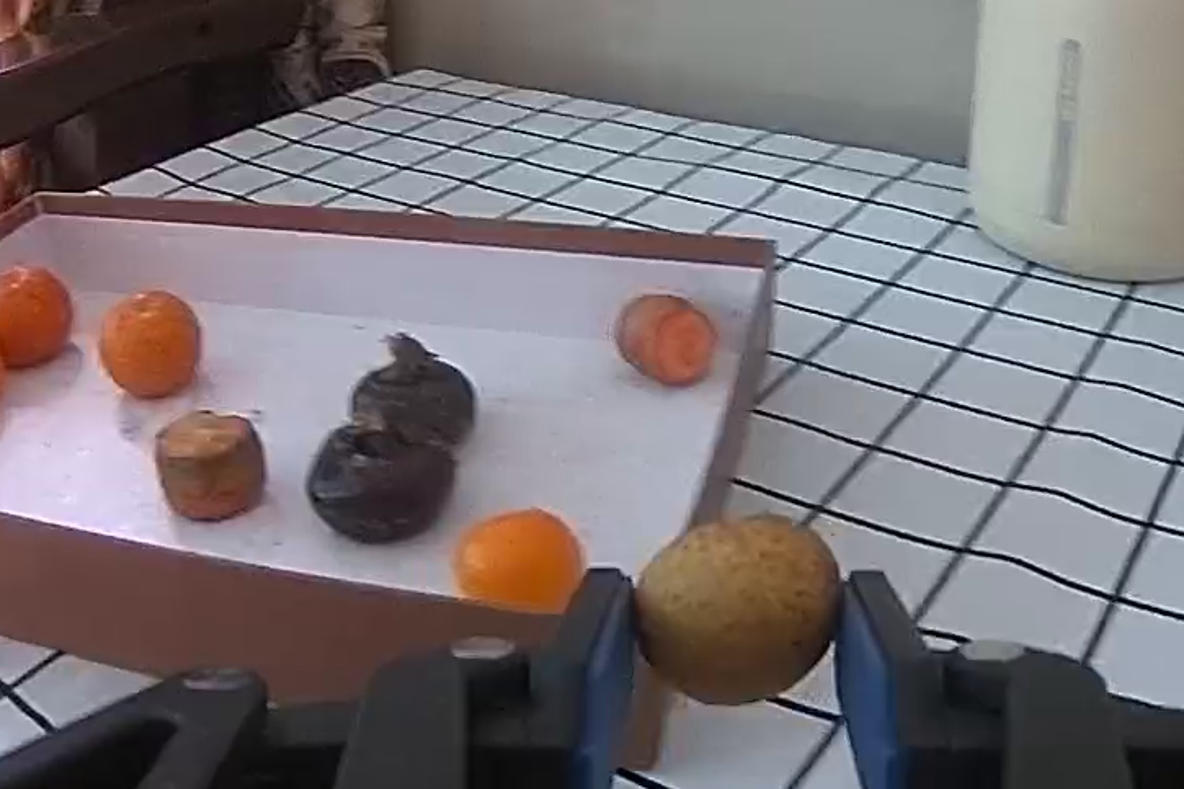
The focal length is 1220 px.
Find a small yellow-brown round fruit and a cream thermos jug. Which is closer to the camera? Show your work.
Small yellow-brown round fruit: pixel (734, 600), depth ~ 13.1 cm
Cream thermos jug: pixel (1124, 46), depth ~ 47.2 cm
Compare the depths: 13.1 < 47.2
Closer to the camera: small yellow-brown round fruit
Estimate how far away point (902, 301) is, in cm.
50.4
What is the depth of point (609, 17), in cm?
77.4
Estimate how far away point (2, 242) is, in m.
0.45
